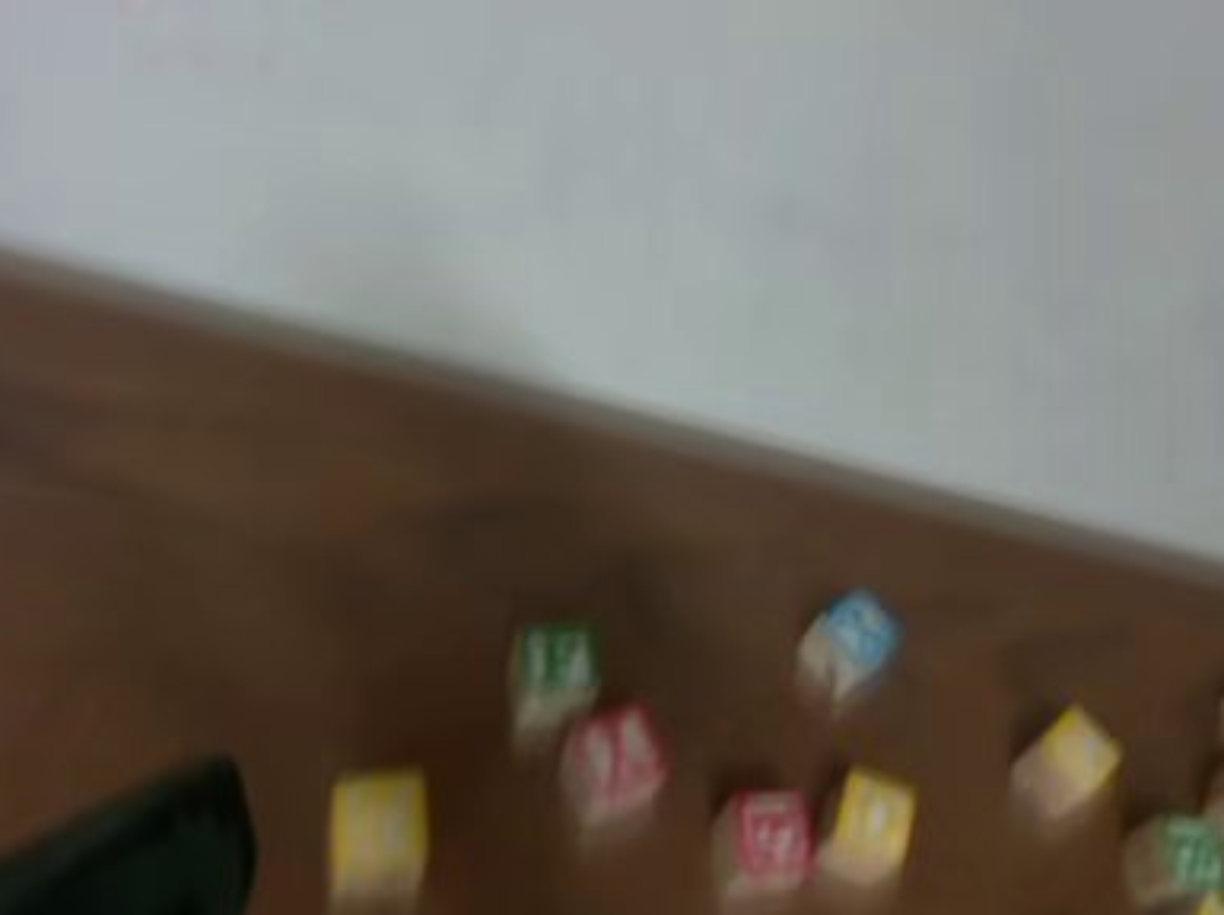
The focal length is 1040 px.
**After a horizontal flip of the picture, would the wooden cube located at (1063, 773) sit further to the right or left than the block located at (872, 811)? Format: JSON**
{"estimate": "left"}

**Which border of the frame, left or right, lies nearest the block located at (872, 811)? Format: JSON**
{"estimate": "right"}

